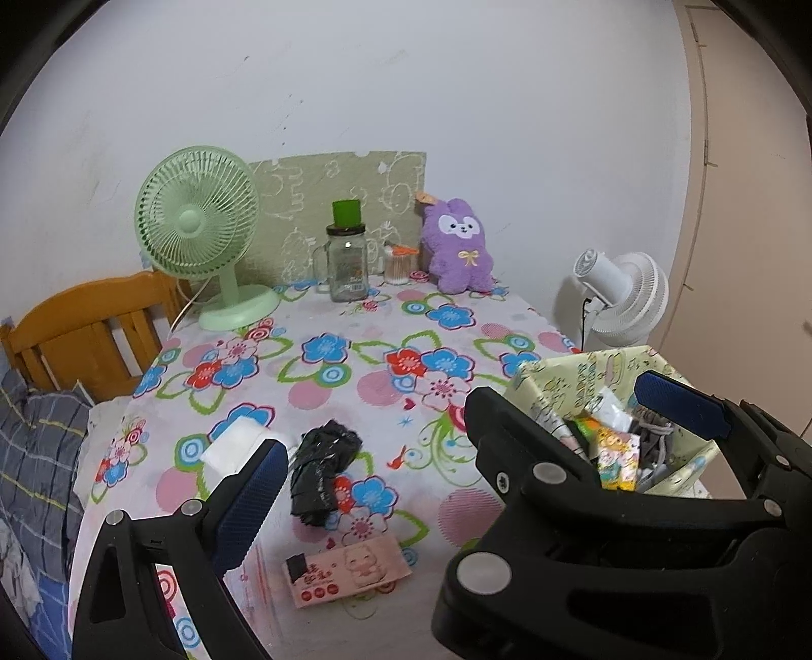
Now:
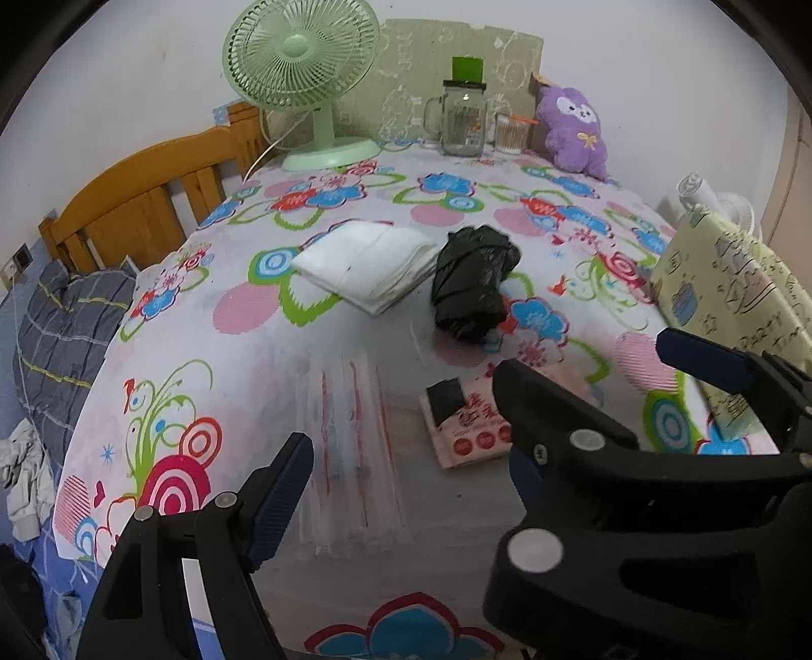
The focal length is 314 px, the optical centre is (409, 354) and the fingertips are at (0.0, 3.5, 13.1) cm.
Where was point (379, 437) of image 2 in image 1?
[259, 591]
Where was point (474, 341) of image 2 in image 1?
[317, 525]
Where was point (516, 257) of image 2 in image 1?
[355, 447]
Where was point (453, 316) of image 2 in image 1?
[298, 511]
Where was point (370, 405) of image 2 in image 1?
[253, 572]
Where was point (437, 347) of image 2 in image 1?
[295, 528]
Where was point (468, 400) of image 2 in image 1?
[309, 568]
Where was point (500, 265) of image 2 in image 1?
[332, 469]
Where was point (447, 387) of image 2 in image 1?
[298, 559]
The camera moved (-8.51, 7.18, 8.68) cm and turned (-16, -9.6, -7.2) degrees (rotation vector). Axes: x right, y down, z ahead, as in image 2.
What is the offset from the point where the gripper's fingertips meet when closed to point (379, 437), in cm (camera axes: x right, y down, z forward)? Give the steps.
Same point in image 1: (259, 591)
Lens distortion: too large to triangulate
Estimated depth ≈ 14.5 cm
Right of the camera ≈ -1.4 cm
Down from the camera ≈ 4.0 cm
From the fingertips = (right, down, depth) - fingertips = (-1.4, 4.0, 14.5) - (0.0, 3.5, 13.1) = (-1.4, 0.5, 1.4) cm
Between the fingers? maybe
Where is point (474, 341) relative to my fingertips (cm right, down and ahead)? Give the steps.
Same point in image 1: (317, 525)
Lens distortion: too large to triangulate
Estimated depth ≈ 18.3 cm
Right of the camera = (x - centre x) · depth / focal length = (474 - 409) · 18.3 / 314 = 3.8 cm
Down from the camera = (y - centre y) · depth / focal length = (341 - 354) · 18.3 / 314 = -0.8 cm
From the fingertips = (right, down, depth) - fingertips = (3.8, -0.8, 18.3) - (0.0, 3.5, 13.1) = (3.8, -4.3, 5.2) cm
Between the fingers? no
